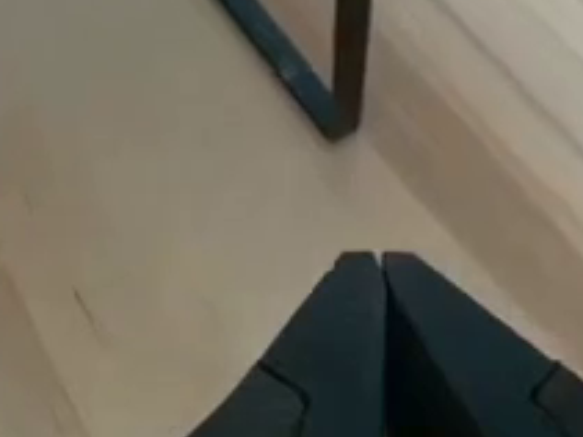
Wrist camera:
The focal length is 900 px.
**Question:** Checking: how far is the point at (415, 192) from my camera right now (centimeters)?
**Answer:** around 26.9 centimeters

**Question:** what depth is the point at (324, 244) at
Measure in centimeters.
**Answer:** around 26.4 centimeters

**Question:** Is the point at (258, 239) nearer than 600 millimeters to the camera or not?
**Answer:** yes

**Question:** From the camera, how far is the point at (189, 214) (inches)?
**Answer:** around 10.8 inches

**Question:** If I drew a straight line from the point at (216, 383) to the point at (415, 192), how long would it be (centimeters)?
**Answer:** around 8.0 centimeters

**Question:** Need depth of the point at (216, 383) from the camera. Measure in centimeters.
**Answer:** around 24.8 centimeters

